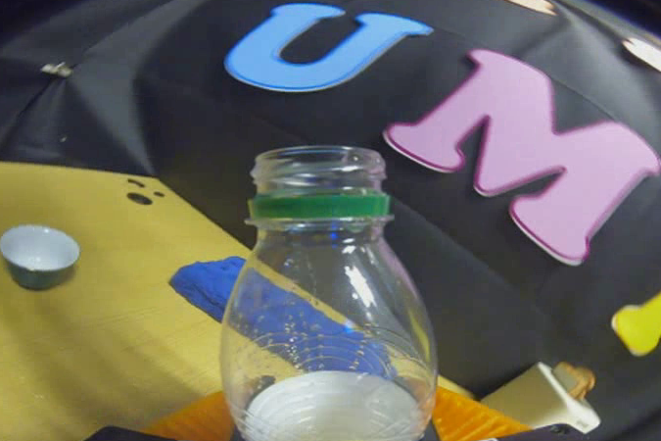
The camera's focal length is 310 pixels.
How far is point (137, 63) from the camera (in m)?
0.372
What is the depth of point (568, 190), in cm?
39.8
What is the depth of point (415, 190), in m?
0.482
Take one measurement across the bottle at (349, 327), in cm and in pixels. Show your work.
Real size ≈ 5.9 cm
Edge pixels: (222, 327), (430, 327)
Size in the image = 430 - 222 = 208 px
